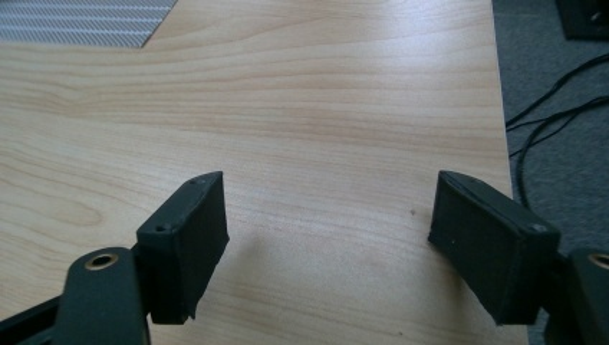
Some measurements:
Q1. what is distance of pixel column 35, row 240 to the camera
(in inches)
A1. 4.9

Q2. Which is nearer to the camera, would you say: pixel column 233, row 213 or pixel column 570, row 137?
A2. pixel column 233, row 213

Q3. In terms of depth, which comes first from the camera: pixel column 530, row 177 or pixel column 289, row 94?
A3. pixel column 289, row 94

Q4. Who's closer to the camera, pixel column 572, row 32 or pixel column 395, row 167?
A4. pixel column 395, row 167

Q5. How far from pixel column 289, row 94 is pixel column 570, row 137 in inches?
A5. 40.5

